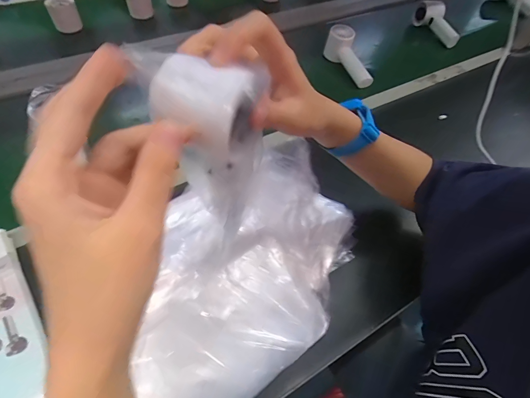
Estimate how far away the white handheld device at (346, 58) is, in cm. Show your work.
Endpoints: (336, 24), (360, 88)
True span ≈ 15.2 cm
Span in the image = √((360 − 336)² + (88 − 24)²) = 68 px
Focal length ≈ 310 px
Distance = focal length × true span / span in the image = 310 × 15.2 / 68 = 69.3 cm
